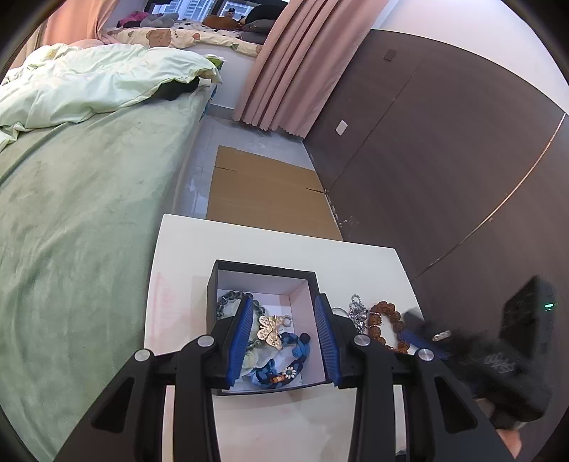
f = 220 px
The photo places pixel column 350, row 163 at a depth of 1.158 m.
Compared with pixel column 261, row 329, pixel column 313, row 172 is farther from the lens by 1.257 m.
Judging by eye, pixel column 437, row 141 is 0.649 m from the camera.
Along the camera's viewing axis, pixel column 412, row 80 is 0.718 m out.
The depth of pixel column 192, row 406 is 0.041 m.
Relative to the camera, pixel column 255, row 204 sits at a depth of 1.034 m.
